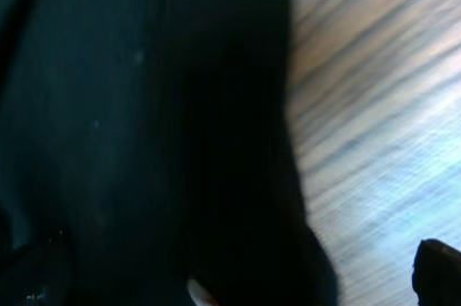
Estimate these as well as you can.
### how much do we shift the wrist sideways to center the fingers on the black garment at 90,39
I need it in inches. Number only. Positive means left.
+2.2

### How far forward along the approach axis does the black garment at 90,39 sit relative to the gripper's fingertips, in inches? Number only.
2.4

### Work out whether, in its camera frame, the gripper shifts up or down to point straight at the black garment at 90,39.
up

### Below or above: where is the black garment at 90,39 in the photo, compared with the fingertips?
above

